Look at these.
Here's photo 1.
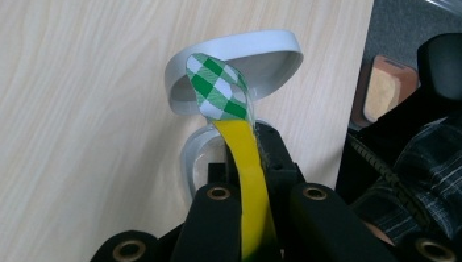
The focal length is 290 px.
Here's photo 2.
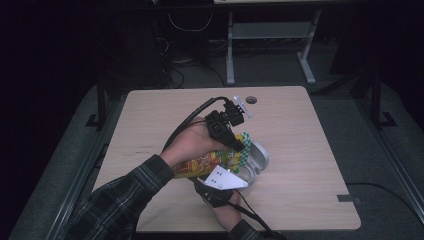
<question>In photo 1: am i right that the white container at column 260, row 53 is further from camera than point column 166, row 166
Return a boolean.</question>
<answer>false</answer>
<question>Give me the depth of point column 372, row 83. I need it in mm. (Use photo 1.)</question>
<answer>Somewhere near 1020mm.</answer>
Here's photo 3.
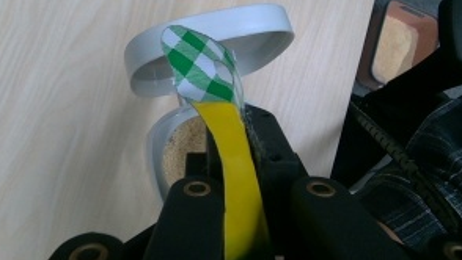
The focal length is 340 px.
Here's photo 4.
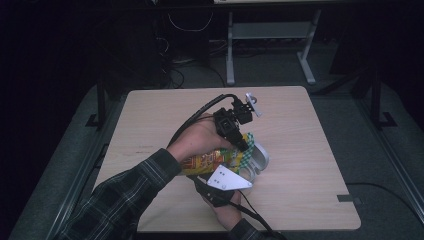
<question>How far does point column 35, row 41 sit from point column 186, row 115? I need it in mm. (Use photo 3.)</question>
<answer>169mm</answer>
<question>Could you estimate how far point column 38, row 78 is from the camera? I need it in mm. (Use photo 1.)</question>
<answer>279mm or so.</answer>
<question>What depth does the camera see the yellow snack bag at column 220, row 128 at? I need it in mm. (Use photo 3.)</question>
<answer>87mm from the camera.</answer>
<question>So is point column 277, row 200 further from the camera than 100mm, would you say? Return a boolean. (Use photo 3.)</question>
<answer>false</answer>
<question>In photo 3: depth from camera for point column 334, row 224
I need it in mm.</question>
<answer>I'd say 63mm.</answer>
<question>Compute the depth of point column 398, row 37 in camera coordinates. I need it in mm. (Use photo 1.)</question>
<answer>Maybe 1127mm.</answer>
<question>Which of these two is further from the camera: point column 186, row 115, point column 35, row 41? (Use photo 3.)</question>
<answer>Point column 35, row 41 is deeper.</answer>
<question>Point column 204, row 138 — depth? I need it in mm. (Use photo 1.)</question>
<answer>Its depth is about 199mm.</answer>
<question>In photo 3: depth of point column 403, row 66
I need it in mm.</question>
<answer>1029mm.</answer>
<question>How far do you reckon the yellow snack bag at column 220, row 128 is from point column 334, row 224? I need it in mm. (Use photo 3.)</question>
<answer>My estimate is 36mm.</answer>
